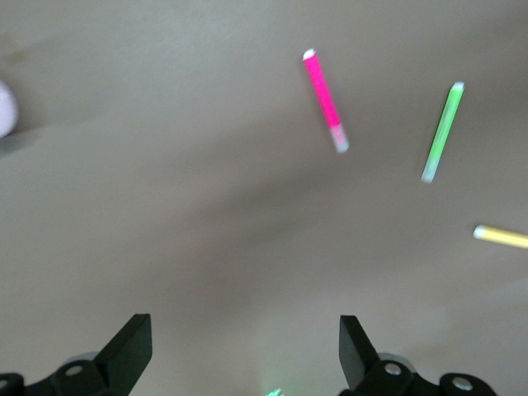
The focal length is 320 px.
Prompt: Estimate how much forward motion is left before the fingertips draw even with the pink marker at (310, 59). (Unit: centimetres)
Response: Measured along the approach axis, the fingertips are short of the pink marker by 24cm.

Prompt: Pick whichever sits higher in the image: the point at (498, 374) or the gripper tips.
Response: The gripper tips are higher in the image.

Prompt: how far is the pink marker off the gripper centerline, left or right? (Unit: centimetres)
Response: Seen from the wrist camera, the pink marker is offset from the fingertips by 6cm right.

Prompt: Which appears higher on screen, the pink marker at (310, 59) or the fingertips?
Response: In the image, the pink marker at (310, 59) appears higher than the fingertips.

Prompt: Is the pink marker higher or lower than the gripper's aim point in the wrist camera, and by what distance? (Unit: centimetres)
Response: For the arm to point straight at the pink marker, its up/down shift in the gripper's own frame is 21cm up.

